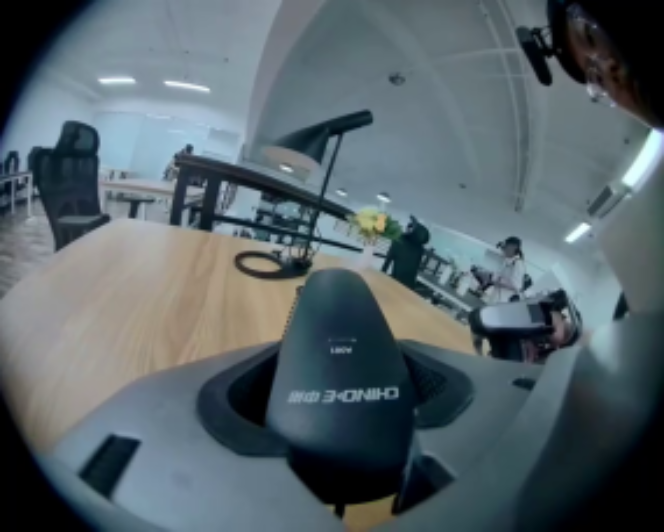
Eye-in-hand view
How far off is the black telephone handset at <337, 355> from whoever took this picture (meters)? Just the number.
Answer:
0.077
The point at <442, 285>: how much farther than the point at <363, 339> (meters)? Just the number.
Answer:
1.308
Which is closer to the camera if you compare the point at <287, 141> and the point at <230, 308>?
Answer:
point at <230, 308>
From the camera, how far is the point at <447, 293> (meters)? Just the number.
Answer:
1.208
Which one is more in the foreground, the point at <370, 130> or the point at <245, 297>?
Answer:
point at <245, 297>
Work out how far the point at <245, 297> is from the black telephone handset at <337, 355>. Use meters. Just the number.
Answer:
0.250
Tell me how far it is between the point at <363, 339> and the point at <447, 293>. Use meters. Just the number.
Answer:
1.512
